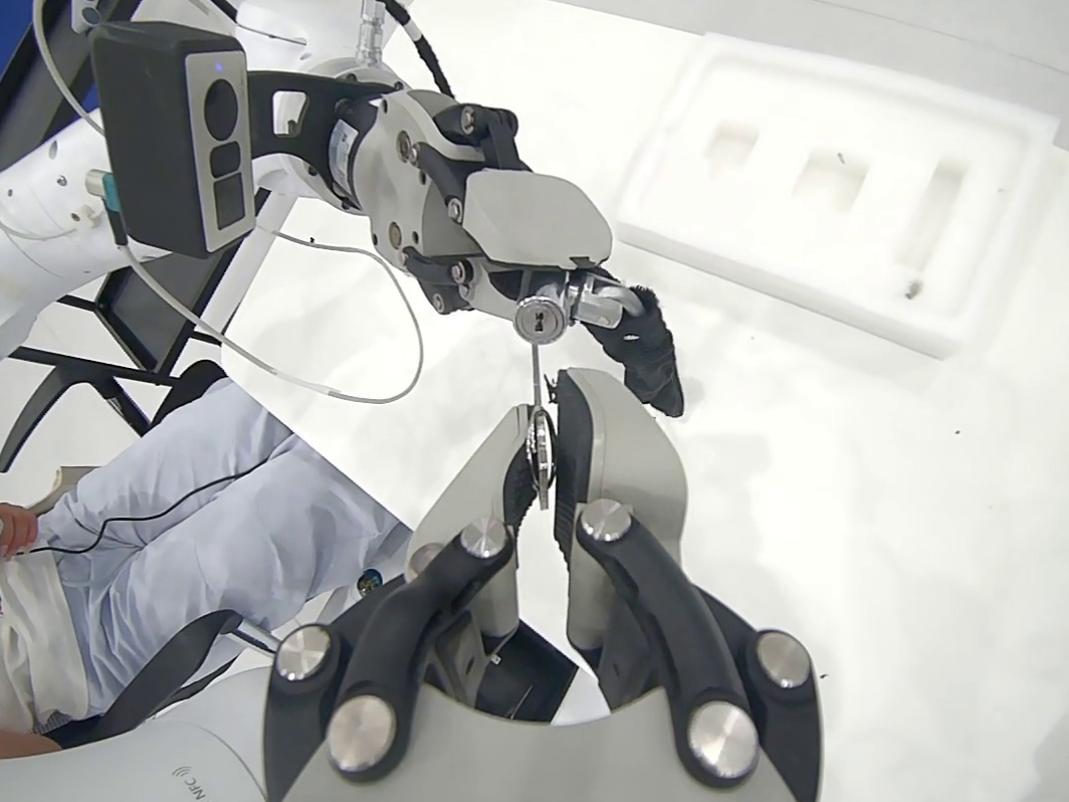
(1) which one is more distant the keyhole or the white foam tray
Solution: the white foam tray
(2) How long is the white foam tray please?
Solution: 12.7 inches
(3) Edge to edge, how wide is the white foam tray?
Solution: 8.6 inches
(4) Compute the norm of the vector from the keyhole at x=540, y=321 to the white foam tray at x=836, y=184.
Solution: 14.9 inches
